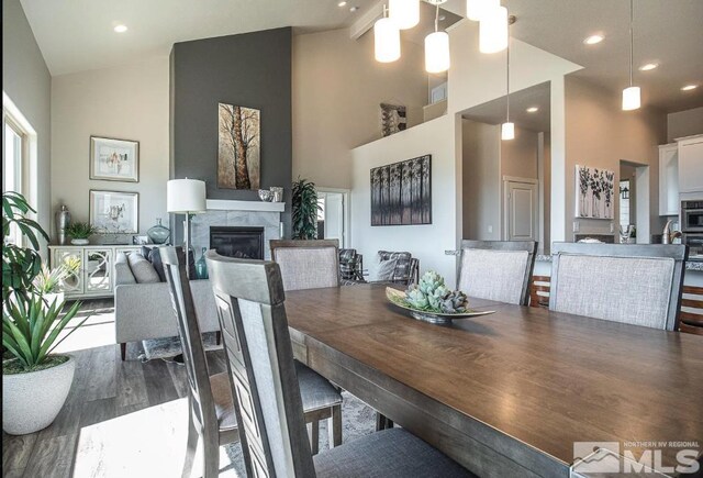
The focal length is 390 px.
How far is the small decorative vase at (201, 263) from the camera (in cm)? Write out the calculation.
Edges: (202, 247), (203, 279)
True size ≈ 31.0 cm
Size in the image = √((203 − 202)² + (279 − 247)²) = 32 px
Distance from the camera = focal length × true size ÷ size in the image = 390 × 31.0 ÷ 32 = 377.8 cm
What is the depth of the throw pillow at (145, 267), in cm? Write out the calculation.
Edges: (135, 252), (149, 283)
True size ≈ 29.9 cm
Size in the image = √((149 − 135)² + (283 − 252)²) = 34 px
Distance from the camera = focal length × true size ÷ size in the image = 390 × 29.9 ÷ 34 = 343.0 cm
